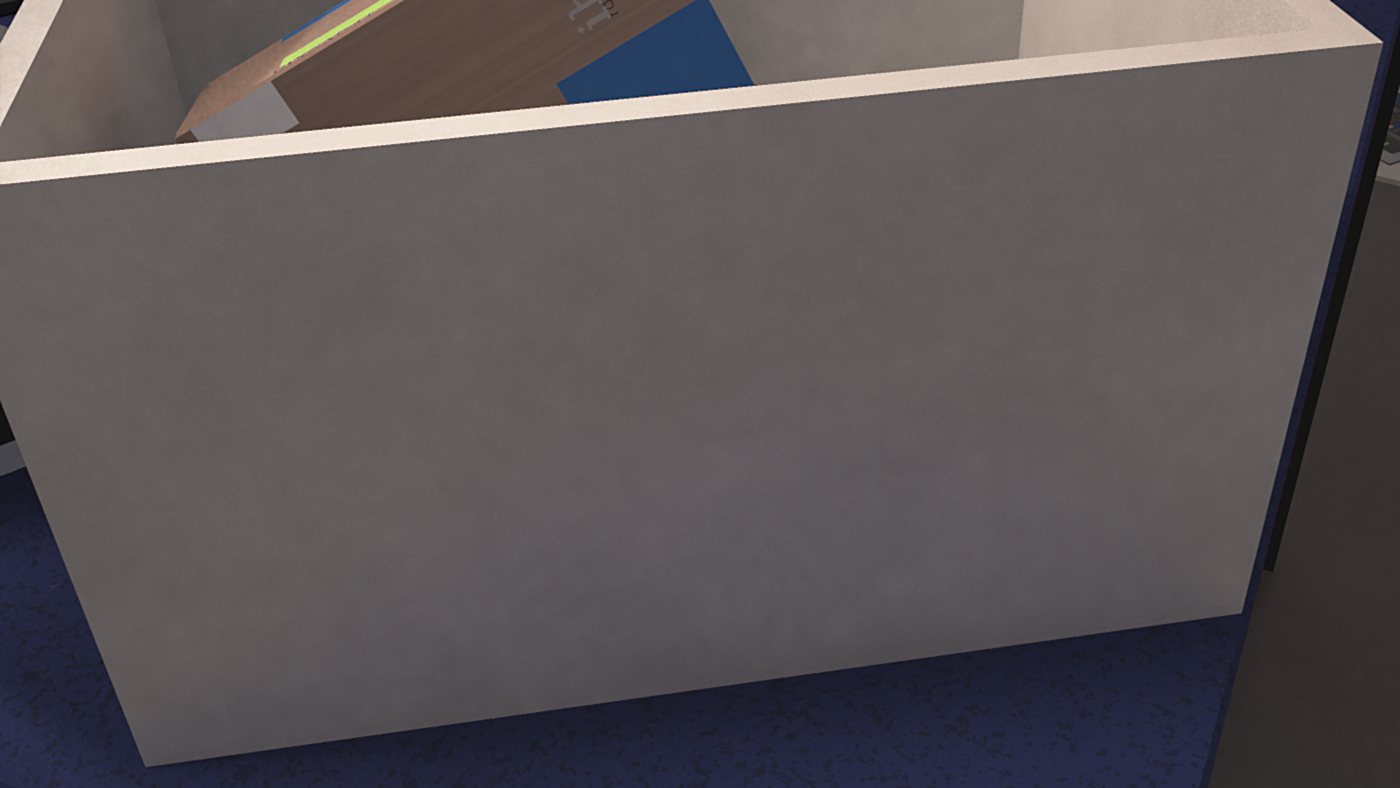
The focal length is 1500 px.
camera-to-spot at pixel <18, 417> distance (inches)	12.7
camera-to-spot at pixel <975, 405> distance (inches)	14.2
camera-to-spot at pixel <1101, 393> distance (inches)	14.4
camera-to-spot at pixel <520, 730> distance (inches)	15.6
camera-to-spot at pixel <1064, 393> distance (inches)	14.3
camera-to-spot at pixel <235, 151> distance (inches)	11.8
